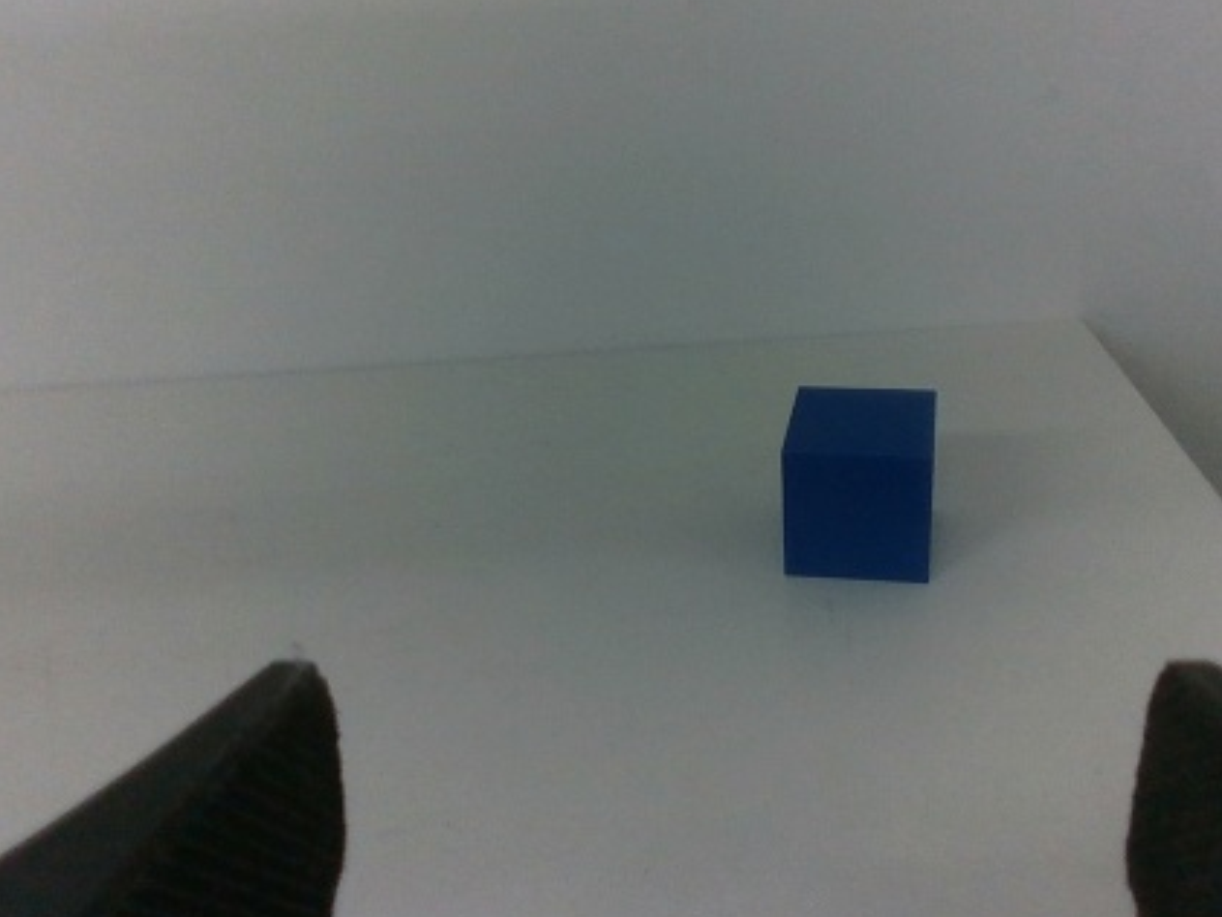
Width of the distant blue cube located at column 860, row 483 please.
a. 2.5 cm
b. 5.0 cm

b

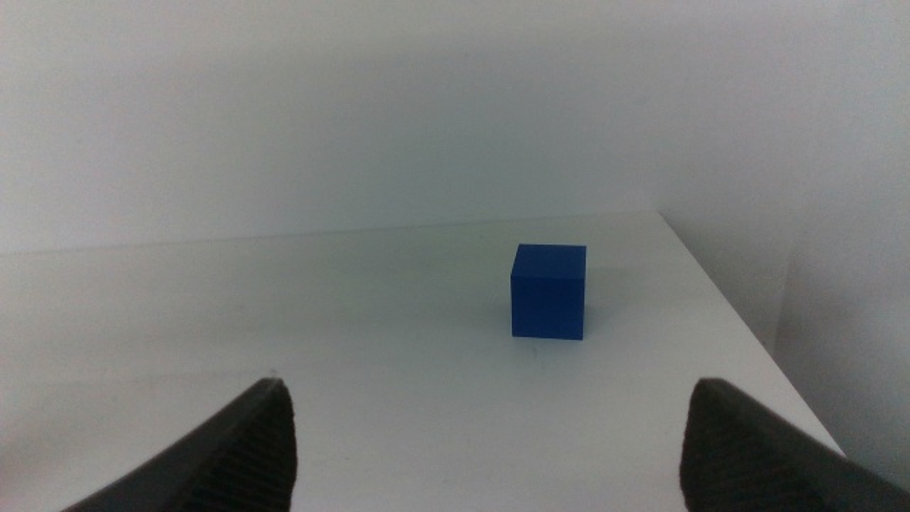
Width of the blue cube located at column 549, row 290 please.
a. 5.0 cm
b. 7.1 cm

a

